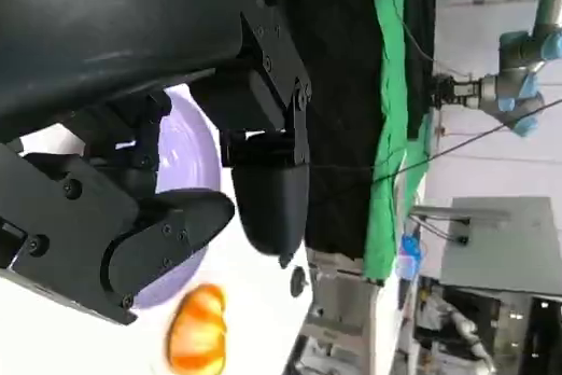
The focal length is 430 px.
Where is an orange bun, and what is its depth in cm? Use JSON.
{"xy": [197, 334], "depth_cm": 42.5}
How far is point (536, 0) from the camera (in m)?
1.64
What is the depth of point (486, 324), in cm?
185.8
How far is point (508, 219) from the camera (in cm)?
136.1
